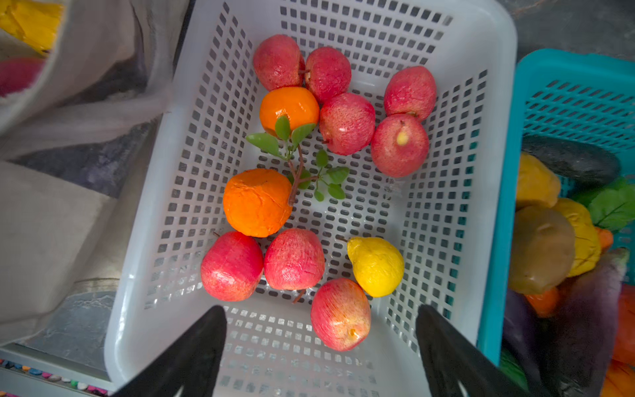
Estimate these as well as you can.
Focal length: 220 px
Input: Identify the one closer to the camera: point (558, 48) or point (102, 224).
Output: Point (102, 224).
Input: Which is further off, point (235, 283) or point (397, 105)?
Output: Point (397, 105).
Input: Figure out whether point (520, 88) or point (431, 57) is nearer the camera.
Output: Point (520, 88).
